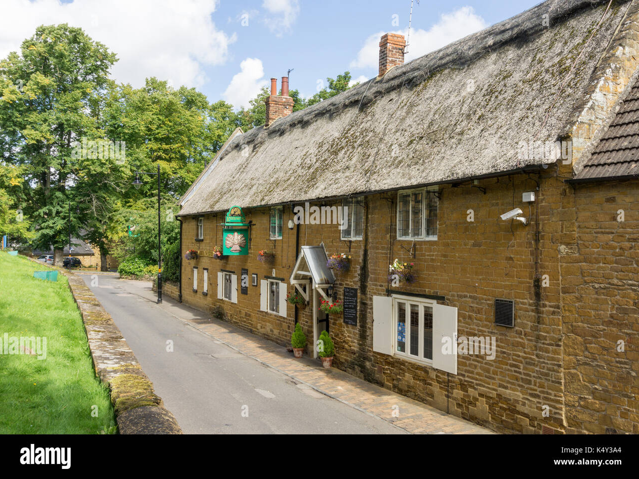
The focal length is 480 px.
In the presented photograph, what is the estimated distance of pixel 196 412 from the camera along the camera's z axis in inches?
425

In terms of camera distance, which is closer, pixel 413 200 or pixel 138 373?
pixel 138 373

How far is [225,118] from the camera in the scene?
52183mm

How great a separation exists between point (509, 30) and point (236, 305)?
51.6ft

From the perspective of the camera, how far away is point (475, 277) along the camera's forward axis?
33.7 feet

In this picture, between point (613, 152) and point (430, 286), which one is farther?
point (430, 286)

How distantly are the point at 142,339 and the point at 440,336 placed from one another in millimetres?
12068

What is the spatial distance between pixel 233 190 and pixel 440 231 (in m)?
13.6

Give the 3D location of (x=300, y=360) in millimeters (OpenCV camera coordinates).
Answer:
(-618, 4039, 16064)

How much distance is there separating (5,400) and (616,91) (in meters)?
10.8

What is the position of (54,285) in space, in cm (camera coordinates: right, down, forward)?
(-913, 158, 1663)

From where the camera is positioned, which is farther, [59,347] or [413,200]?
[413,200]

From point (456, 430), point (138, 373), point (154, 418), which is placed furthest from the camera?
point (456, 430)

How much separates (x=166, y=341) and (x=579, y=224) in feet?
48.9

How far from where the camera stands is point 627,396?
24.7 feet

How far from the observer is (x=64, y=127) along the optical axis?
36.9 metres

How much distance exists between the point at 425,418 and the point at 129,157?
37.0 metres

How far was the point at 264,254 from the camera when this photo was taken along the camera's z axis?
18756 mm

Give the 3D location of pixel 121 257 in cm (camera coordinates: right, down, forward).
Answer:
(-1852, 171, 4508)

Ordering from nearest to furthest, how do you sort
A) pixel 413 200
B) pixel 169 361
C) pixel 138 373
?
pixel 138 373
pixel 413 200
pixel 169 361

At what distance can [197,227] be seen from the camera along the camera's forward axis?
89.5 feet

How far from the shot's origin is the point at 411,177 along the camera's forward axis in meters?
11.7

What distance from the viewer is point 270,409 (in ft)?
37.0
